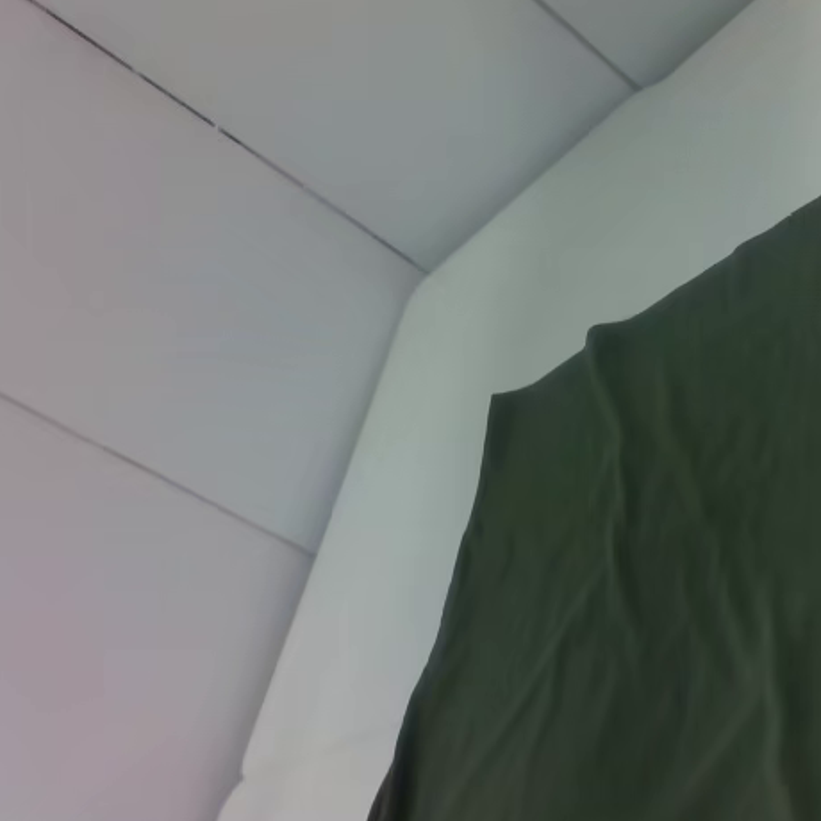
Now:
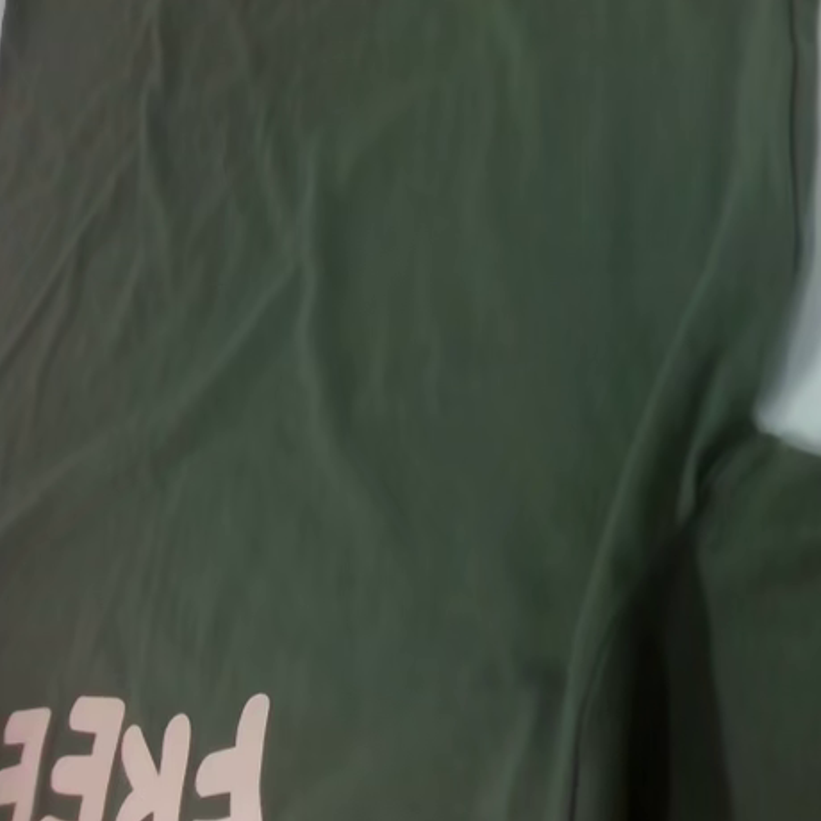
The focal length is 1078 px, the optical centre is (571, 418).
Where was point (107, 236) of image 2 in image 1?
[584, 644]
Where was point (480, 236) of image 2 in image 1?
out of view
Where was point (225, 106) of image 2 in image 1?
[682, 542]
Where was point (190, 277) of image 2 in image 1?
[660, 693]
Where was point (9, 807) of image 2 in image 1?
out of view
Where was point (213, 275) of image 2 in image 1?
[682, 695]
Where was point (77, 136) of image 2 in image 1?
[551, 551]
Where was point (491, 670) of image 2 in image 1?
out of view
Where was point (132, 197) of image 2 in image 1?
[604, 612]
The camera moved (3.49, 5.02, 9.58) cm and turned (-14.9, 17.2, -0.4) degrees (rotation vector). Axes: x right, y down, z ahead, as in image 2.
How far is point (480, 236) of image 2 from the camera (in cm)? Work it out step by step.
In image 1: out of view, so can't triangulate
Estimated depth ≈ 34.1 cm
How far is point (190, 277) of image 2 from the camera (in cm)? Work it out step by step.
In image 1: (660, 693)
Lens distortion: small
With the camera's turn undone = (660, 693) rotated by (14.9, -17.2, 0.4) degrees = (332, 407)
Shift in x = 332 − 190 = 142 px
Pixels from centre = 332 − 571 = -239 px
Depth = (focal length × move right − pixels from centre × move ahead) / shift = (1078 × 3.49 − (-239) × 9.58) / 142 = (3762.22 − (-2289.62)) / 142 = 6051.84 / 142 = 42.6 cm
